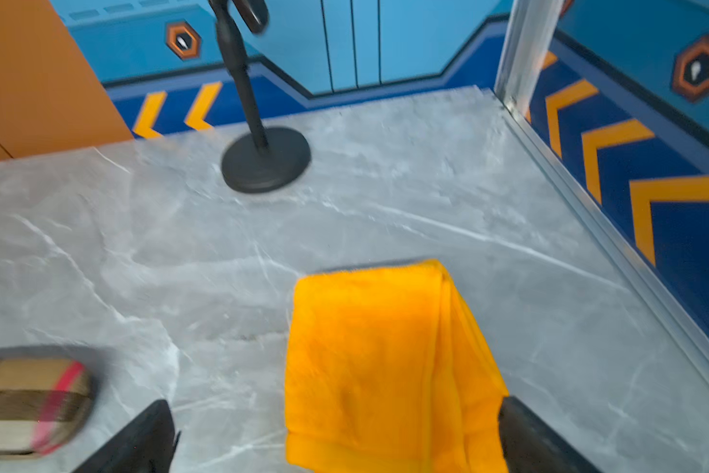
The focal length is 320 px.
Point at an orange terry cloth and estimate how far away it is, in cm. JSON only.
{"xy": [395, 390], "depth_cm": 20.6}
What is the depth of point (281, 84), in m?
0.486
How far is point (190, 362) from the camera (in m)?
0.268
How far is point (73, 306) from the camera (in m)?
0.317
